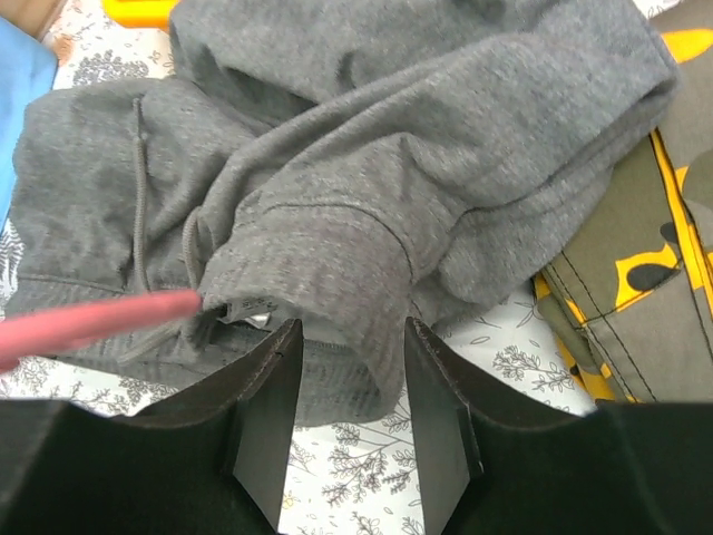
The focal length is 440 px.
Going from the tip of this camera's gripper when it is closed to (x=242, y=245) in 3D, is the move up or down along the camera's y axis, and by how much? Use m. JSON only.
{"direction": "up", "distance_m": 0.029}

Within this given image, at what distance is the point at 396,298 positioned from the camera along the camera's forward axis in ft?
0.522

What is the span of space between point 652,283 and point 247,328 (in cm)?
20.7

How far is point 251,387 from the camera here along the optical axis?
8.7 cm

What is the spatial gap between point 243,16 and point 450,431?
0.223 m

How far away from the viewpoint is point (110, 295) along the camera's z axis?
0.279 metres

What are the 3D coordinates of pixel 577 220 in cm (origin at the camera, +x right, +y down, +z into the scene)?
(8.8, -2.1, 17.3)

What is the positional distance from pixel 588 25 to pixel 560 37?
0.034 feet

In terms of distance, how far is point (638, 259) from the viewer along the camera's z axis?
180mm

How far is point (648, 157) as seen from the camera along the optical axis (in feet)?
0.607

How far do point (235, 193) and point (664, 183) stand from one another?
19.0cm

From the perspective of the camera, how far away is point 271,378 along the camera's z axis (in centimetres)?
9.3

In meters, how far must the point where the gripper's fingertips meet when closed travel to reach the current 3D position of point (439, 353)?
0.047

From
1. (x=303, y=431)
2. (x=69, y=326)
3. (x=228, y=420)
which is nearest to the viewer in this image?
(x=228, y=420)

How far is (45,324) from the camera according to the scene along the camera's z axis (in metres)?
0.124

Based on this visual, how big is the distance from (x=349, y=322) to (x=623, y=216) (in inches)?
5.08

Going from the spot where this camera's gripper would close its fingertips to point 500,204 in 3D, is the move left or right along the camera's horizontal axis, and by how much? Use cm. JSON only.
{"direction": "right", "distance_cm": 5.9}

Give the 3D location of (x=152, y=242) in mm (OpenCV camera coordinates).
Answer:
(-123, -18, 262)

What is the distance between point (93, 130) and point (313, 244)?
0.183 metres

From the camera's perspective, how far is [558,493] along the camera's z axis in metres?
0.041

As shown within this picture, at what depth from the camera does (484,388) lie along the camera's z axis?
86mm

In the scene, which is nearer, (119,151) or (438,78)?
(438,78)

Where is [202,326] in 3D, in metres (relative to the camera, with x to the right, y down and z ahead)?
(-0.078, 0.027, 0.220)

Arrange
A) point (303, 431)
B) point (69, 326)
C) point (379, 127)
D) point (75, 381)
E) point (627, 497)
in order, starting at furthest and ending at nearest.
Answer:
point (75, 381)
point (303, 431)
point (379, 127)
point (69, 326)
point (627, 497)

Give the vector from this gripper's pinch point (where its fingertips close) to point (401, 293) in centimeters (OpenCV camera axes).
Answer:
(1.8, -1.1, 1.3)

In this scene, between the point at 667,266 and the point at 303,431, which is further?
the point at 303,431

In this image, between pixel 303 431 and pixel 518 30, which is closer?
pixel 518 30
